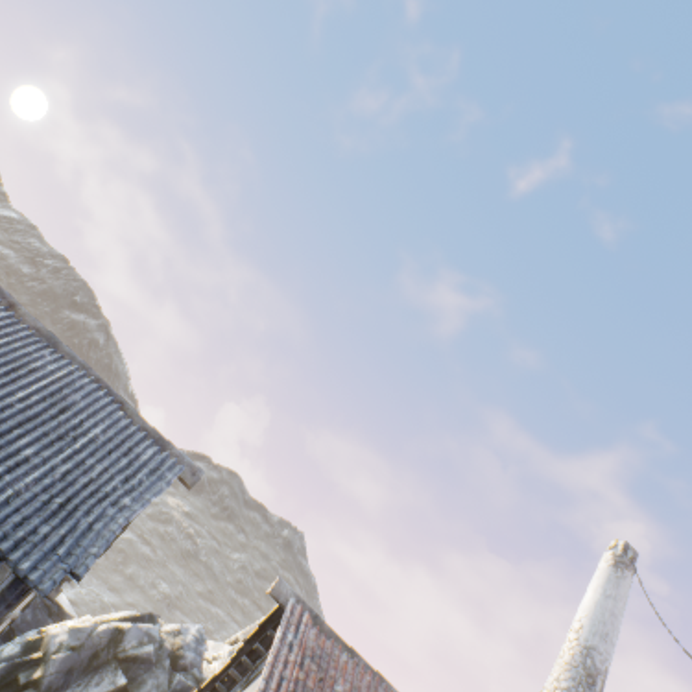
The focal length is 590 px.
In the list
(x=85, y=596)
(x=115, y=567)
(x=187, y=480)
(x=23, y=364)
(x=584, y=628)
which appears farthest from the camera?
(x=115, y=567)

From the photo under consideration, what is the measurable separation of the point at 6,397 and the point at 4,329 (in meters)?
1.76

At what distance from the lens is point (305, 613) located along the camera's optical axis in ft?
39.8

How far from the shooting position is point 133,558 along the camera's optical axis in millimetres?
68684

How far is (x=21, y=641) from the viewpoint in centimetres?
1804

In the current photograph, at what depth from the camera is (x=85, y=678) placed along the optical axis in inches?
650

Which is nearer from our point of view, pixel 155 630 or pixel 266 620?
pixel 266 620

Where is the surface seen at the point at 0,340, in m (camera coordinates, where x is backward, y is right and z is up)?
(-10.38, -6.36, 0.14)

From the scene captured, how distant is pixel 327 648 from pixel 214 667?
315 inches

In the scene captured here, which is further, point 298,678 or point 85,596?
point 85,596

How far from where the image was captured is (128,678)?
1699cm

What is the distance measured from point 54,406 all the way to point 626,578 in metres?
13.6

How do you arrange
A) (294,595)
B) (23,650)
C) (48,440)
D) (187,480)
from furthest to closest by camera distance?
(23,650)
(294,595)
(187,480)
(48,440)

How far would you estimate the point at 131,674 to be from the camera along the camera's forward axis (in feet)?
56.1

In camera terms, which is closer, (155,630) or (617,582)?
(617,582)

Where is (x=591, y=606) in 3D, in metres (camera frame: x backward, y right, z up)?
(-14.91, 5.59, -5.90)

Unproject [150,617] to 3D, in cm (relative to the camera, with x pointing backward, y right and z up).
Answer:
(-1907, -626, -840)

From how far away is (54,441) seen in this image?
31.6 ft

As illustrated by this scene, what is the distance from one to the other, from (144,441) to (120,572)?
199 feet

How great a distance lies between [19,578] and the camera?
333 inches

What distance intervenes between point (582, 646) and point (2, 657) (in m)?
15.3

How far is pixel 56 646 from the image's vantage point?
16.9 meters

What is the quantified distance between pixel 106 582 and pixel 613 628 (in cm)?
5613
